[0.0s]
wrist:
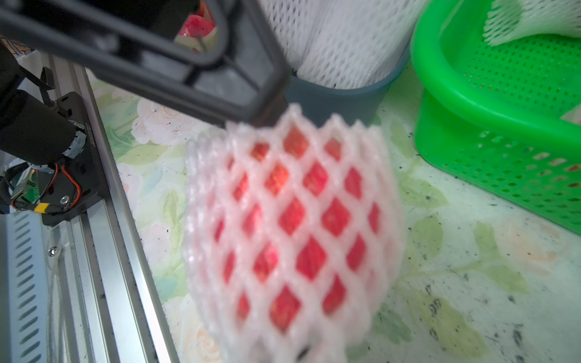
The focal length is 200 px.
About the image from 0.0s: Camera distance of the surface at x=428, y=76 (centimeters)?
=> approximately 11.4 centimeters
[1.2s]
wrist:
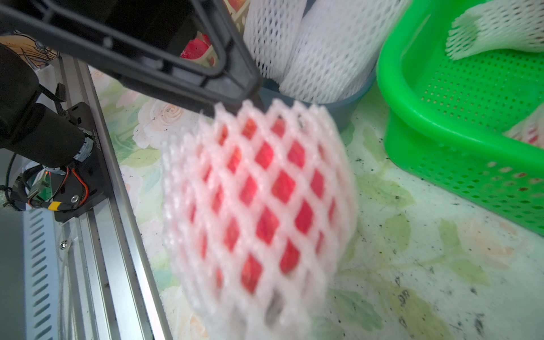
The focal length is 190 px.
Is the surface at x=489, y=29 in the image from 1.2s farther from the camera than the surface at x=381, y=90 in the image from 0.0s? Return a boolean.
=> true
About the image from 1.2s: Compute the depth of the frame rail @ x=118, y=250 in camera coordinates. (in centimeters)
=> approximately 21.6 centimeters
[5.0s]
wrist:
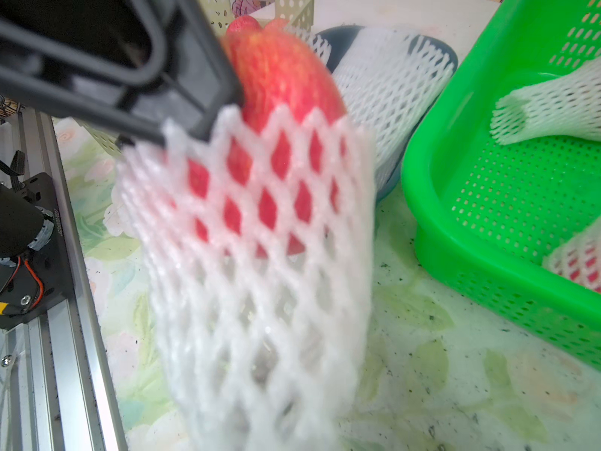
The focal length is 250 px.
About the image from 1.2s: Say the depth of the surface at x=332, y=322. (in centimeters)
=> approximately 16.0 centimeters
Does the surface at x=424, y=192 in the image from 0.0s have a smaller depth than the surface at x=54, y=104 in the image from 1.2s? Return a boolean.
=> true
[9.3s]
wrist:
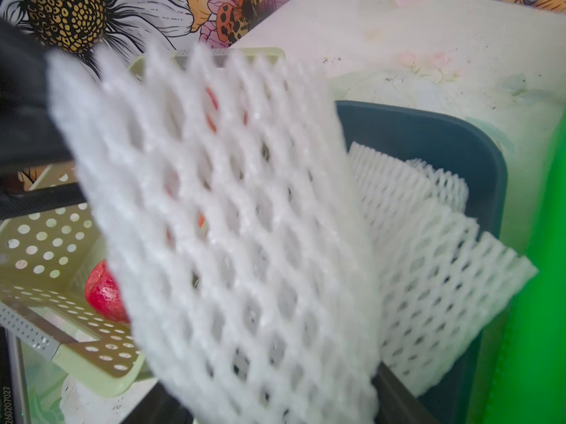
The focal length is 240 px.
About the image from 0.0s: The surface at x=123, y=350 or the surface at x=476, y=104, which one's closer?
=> the surface at x=476, y=104
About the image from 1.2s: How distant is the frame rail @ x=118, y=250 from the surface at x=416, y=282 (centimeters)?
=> approximately 30.1 centimeters
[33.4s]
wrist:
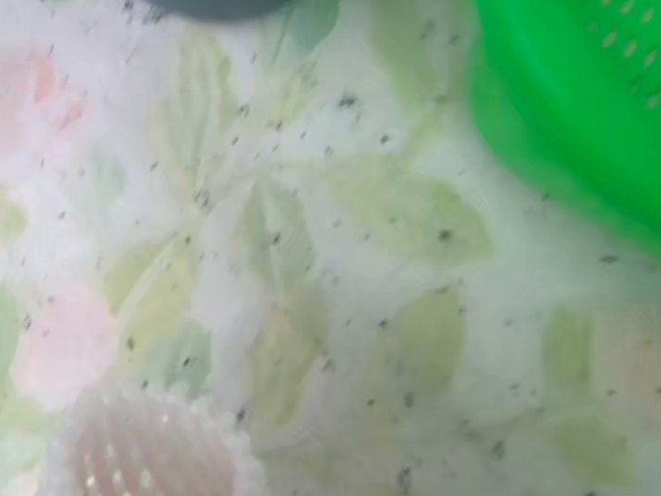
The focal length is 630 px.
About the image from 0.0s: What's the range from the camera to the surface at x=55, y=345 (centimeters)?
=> approximately 18.1 centimeters
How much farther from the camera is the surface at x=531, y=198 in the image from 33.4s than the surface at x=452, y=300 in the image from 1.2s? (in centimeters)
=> 7.6 centimeters
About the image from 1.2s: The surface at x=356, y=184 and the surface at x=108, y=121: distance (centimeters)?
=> approximately 37.3 centimeters
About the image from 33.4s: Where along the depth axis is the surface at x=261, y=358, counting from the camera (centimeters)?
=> approximately 20.6 centimeters
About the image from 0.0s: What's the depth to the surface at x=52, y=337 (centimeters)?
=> approximately 18.4 centimeters
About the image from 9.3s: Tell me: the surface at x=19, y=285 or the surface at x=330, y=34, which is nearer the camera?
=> the surface at x=19, y=285
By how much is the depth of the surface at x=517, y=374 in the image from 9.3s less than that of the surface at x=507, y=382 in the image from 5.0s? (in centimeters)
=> 10.0 centimeters
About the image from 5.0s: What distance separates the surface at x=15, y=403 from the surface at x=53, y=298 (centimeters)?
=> approximately 8.3 centimeters
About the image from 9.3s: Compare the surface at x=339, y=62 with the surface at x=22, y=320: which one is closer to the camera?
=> the surface at x=22, y=320
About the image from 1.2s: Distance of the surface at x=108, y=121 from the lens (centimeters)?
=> approximately 30.3 centimeters
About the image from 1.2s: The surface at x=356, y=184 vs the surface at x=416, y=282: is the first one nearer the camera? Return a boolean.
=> false
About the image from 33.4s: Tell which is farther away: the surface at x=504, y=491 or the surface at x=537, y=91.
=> the surface at x=504, y=491
